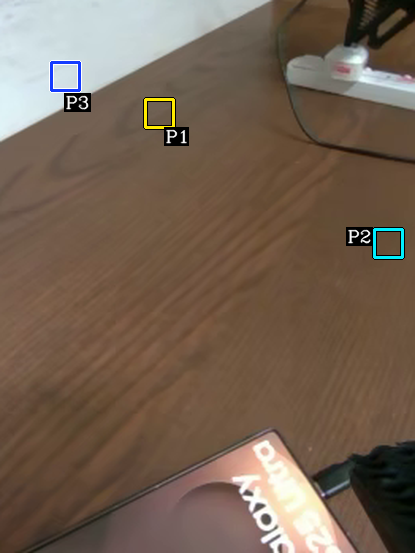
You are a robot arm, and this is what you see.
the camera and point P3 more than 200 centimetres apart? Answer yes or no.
no
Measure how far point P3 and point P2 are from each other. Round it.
44 centimetres
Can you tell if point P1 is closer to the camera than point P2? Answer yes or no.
no
